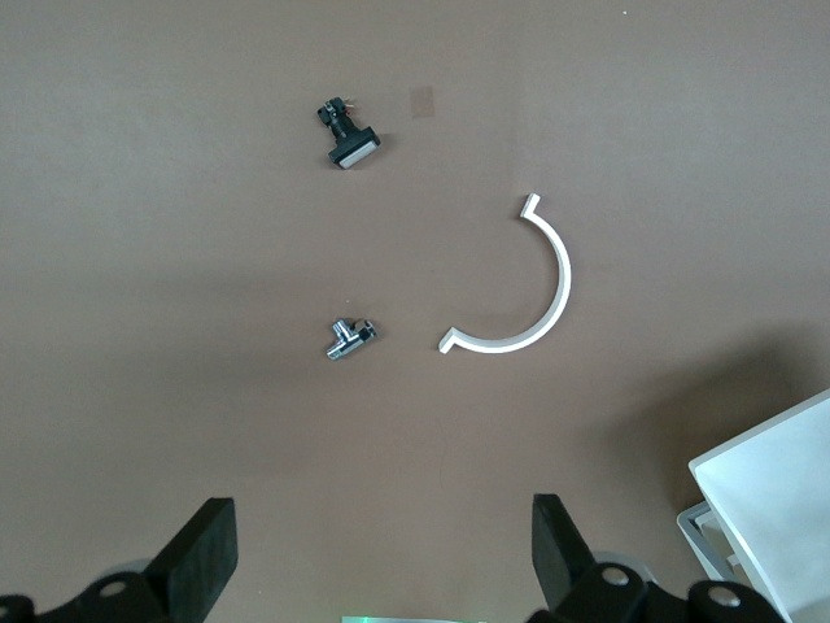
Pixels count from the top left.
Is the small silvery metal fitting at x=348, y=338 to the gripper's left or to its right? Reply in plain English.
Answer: It's left for the small silvery metal fitting at x=348, y=338.
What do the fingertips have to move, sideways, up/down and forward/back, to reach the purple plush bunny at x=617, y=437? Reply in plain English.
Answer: I don't see a purple plush bunny.
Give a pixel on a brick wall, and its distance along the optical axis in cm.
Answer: No brick wall in view, so I can't say.
